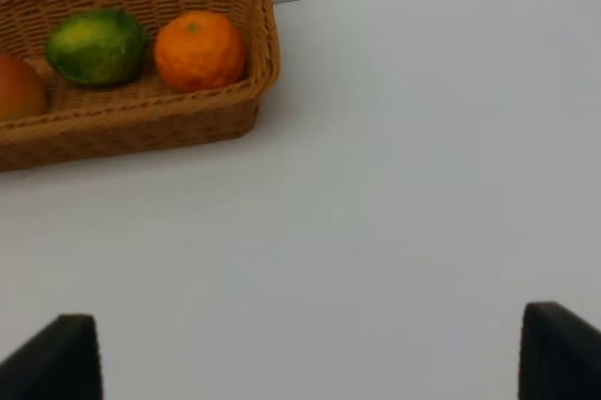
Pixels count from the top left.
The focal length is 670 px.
- How far forward must the end effector still travel before its fingertips draw even with the tan basket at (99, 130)? In centimeters, please. No need to be exact. Don't use digits.
- thirty-nine centimetres
- Give the lateral move that would center the gripper on the tan basket. In centimeters, please. No need to be exact. Don't use digits.
- left by fifteen centimetres
